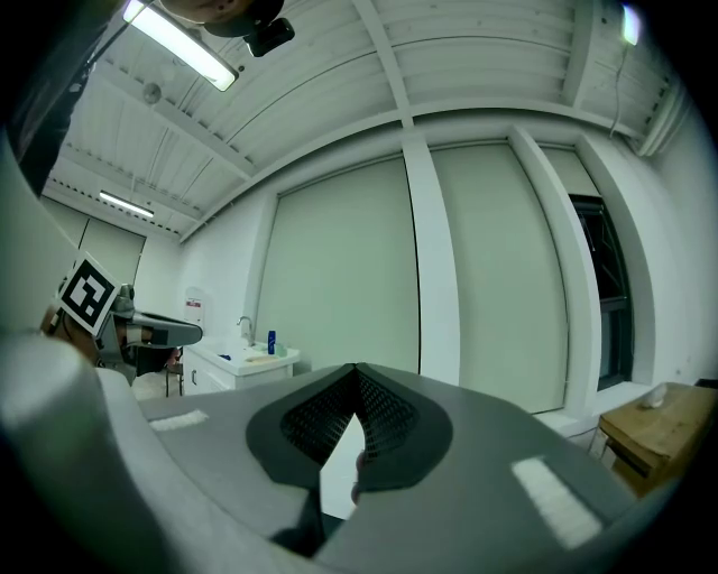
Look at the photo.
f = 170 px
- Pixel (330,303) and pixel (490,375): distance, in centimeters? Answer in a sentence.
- A straight line from pixel (330,303) to pixel (490,375) would be 114 cm long.
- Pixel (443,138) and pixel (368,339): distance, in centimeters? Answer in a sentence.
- A straight line from pixel (443,138) to pixel (368,339) would be 170 cm long.
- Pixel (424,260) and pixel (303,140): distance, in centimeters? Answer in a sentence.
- A straight line from pixel (424,260) to pixel (303,140) would be 178 cm long.
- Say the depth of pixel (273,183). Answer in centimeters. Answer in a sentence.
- The camera sees pixel (273,183) at a depth of 163 cm.
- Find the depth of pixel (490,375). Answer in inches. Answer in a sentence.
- From the lens, pixel (490,375) is about 30 in away.
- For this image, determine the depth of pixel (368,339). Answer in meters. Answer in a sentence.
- In camera coordinates, pixel (368,339) has a depth of 1.08 m.
